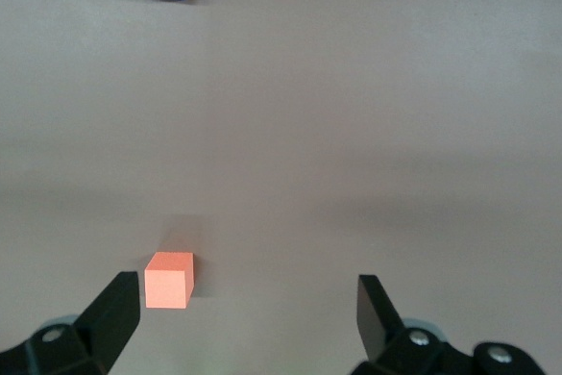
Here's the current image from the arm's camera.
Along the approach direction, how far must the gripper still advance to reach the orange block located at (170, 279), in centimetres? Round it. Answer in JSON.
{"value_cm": 37}
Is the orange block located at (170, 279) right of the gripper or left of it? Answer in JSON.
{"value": "left"}
